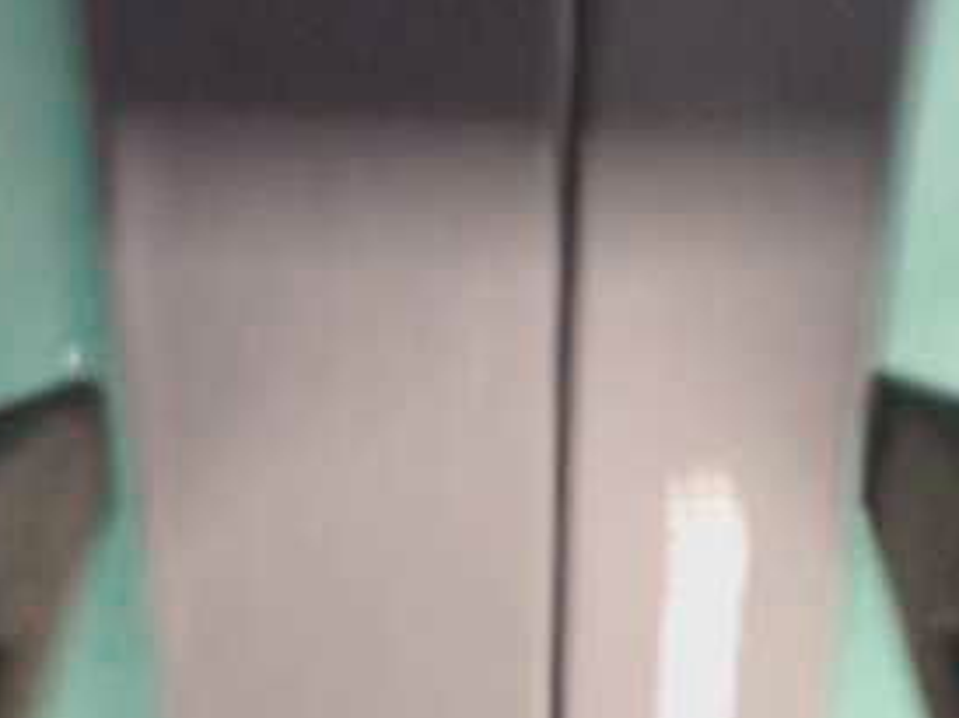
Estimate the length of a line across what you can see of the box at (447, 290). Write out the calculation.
Physical size ≈ 4.4 cm
Edges: (117, 290), (873, 290)
Size in the image = 873 - 117 = 756 px
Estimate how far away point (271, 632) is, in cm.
15.0
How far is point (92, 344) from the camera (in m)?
0.283
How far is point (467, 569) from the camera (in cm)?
14.6
